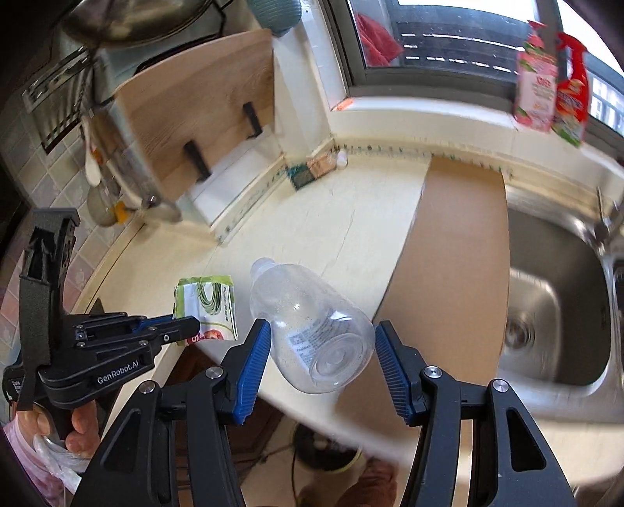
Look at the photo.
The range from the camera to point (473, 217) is 0.330 m.
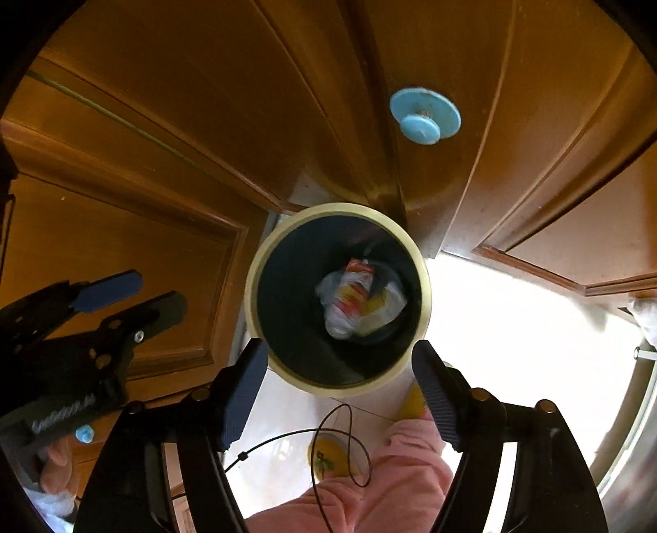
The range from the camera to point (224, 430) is 0.071 m.
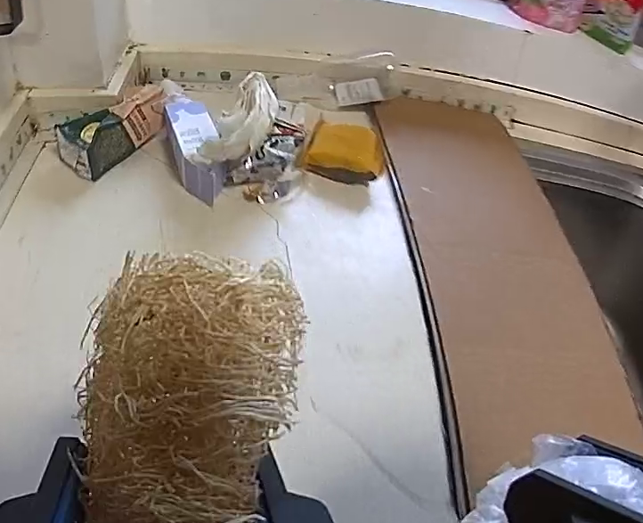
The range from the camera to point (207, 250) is 0.437 m.
